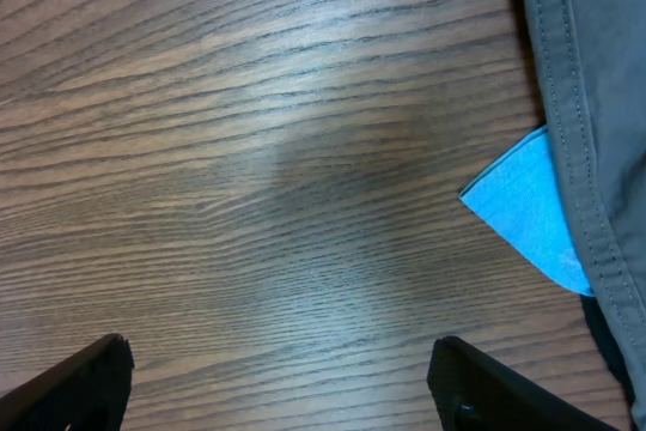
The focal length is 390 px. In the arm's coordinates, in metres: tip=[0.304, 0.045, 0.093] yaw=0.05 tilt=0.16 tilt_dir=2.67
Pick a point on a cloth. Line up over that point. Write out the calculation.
Cloth: pixel (511, 195)
Going straight down, the gripper lands at: (310, 214)
Offset right in the image ≈ 0.088 m
Offset up in the image ≈ 0.015 m
Image right, in the arm's axes = (cos(yaw), sin(yaw)) = (cos(0.05), sin(0.05)) = (0.999, 0.050)
Image up, in the arm's axes = (-sin(yaw), cos(yaw)) = (-0.050, 0.999)
Move = offset right × image right + offset up × image up = 0.088 × (0.999, 0.050) + 0.015 × (-0.050, 0.999) = (0.087, 0.019) m
Target = tip + move = (0.304, 0.045) + (0.087, 0.019) = (0.391, 0.064) m
Length of the move = √(0.087² + 0.019²) = 0.089 m
Lined up before the move (within 0.02 m)? 0.089 ≥ 0.02, so no
